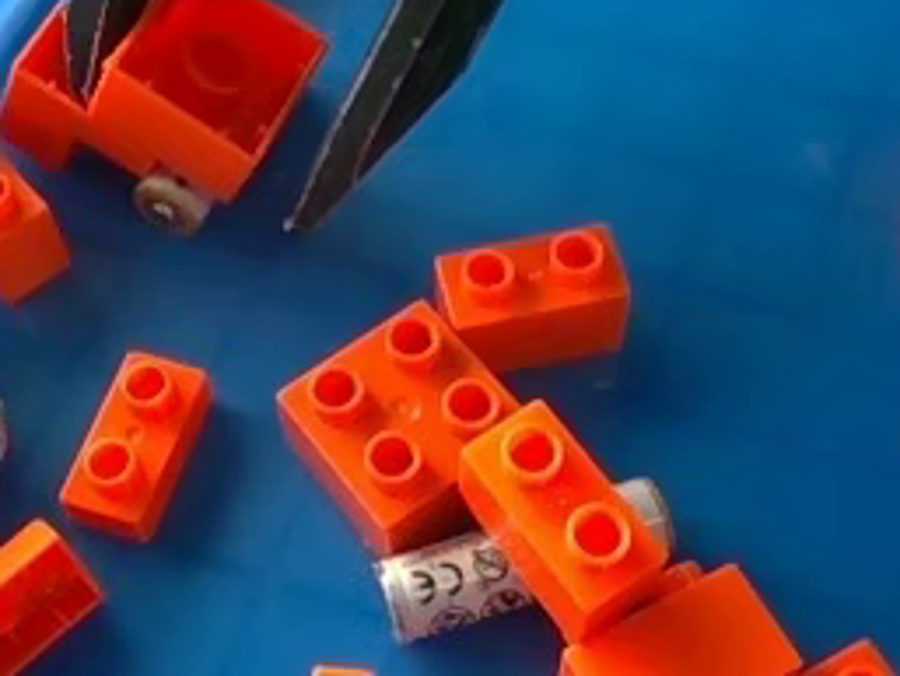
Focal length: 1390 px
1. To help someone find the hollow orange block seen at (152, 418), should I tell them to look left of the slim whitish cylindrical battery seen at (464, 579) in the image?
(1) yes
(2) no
(1) yes
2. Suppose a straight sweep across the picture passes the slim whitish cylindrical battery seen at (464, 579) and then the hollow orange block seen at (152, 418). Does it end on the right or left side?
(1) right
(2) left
(2) left
